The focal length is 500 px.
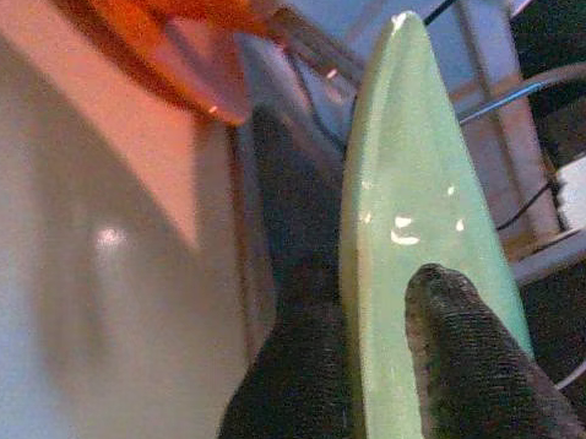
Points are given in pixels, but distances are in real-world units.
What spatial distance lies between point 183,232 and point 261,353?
0.15 meters

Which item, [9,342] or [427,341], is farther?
[9,342]

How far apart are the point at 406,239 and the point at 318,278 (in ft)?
0.29

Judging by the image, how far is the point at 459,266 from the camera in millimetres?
202

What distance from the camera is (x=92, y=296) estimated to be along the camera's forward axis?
0.15 m

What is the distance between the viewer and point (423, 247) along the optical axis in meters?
0.18

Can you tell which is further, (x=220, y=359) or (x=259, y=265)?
(x=259, y=265)

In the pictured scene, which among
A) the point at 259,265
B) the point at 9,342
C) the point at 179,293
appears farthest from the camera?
the point at 259,265

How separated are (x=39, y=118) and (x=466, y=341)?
0.494 feet

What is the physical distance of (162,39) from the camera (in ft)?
0.89

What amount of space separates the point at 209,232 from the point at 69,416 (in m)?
0.12

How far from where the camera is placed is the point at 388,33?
121 millimetres

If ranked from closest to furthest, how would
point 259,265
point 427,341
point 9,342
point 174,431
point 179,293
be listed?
point 427,341, point 9,342, point 174,431, point 179,293, point 259,265

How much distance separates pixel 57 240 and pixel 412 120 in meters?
0.12

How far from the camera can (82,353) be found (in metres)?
0.14

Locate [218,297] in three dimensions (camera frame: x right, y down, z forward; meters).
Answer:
(-0.031, 0.033, 0.211)

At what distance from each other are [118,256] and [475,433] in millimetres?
134

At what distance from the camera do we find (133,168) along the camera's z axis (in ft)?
0.66

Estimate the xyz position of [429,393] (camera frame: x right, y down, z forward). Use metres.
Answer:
(0.021, 0.027, 0.073)

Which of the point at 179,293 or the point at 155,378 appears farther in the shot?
the point at 179,293

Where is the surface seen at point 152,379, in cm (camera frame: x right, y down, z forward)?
(-4.3, 5.0, 15.4)

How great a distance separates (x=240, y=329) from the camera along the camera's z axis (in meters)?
0.21

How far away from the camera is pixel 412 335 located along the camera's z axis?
85 mm
